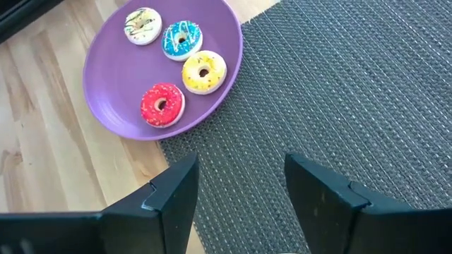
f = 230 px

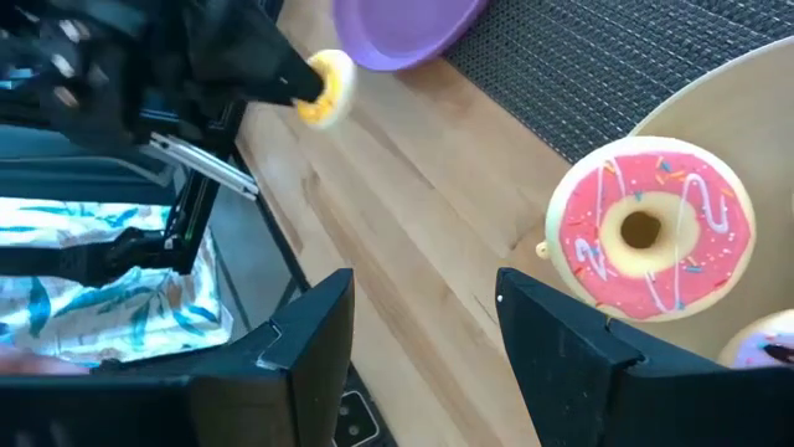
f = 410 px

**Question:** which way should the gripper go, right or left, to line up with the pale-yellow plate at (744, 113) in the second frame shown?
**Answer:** right

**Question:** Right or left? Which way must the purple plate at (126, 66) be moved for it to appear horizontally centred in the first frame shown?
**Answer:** right

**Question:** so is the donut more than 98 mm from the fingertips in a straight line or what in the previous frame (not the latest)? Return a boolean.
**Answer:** true

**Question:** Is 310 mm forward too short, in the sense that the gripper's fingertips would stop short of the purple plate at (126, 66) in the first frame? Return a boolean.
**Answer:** false

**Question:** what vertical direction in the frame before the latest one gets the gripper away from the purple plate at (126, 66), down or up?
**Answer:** down

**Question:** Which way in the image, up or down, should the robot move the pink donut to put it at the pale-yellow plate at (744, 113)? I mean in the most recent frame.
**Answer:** up

